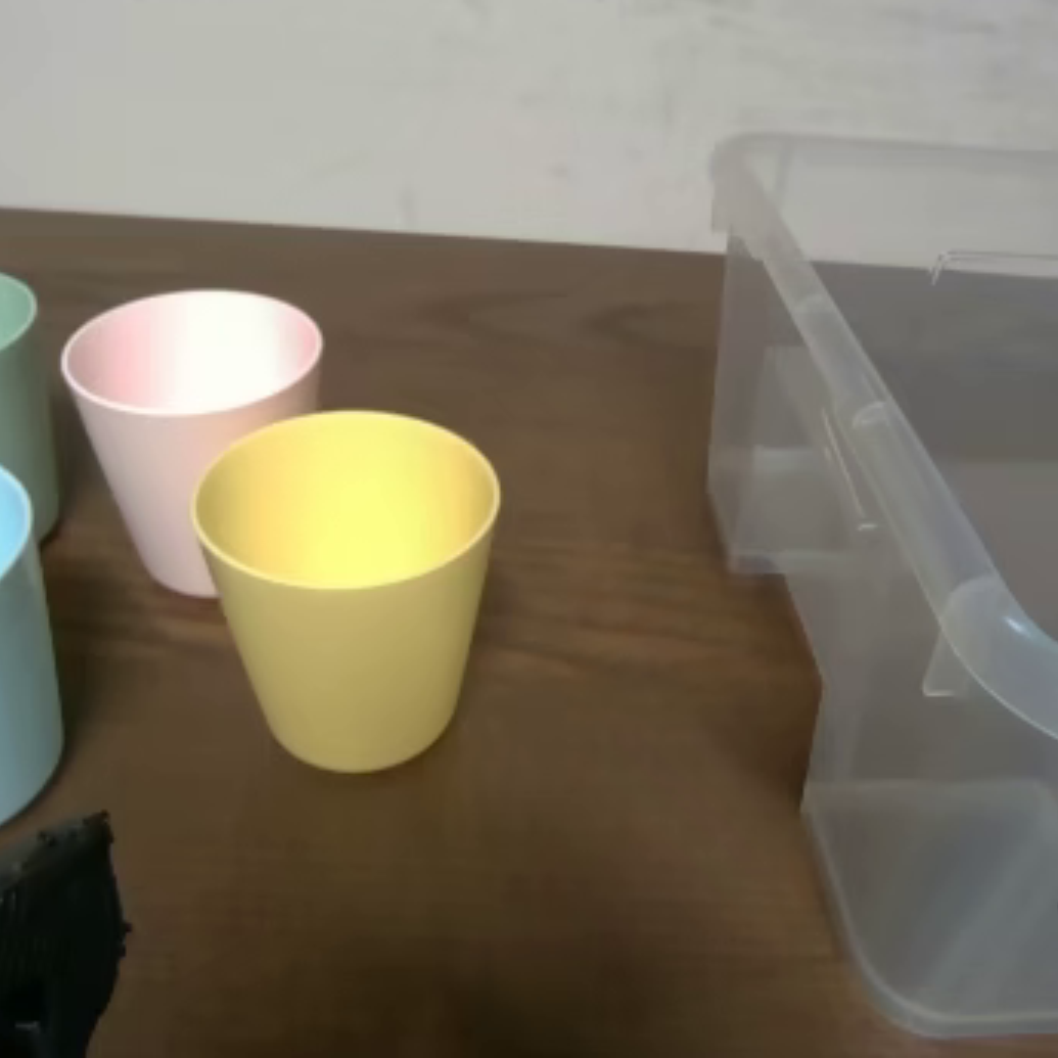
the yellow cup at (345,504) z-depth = 30 centimetres
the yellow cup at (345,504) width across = 7 centimetres
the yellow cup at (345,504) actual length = 10 centimetres
